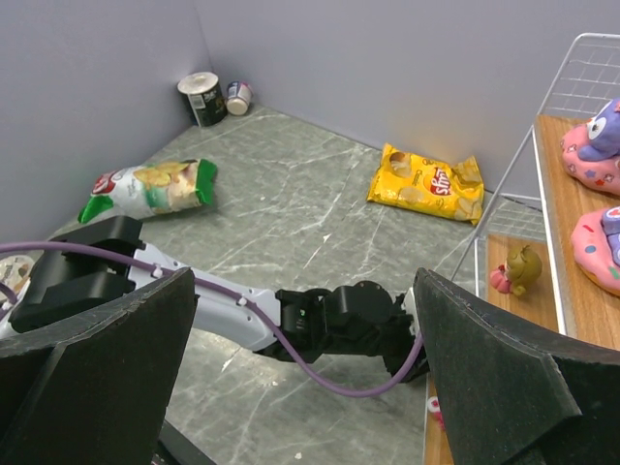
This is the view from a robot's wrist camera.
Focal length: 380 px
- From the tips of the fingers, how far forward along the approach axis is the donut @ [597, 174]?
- 112 mm.
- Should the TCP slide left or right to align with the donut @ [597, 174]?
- Right.
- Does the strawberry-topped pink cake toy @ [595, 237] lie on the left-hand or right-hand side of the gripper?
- Right.
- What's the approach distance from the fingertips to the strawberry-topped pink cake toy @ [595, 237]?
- 58 mm.
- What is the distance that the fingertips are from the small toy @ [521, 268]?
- 303 mm.
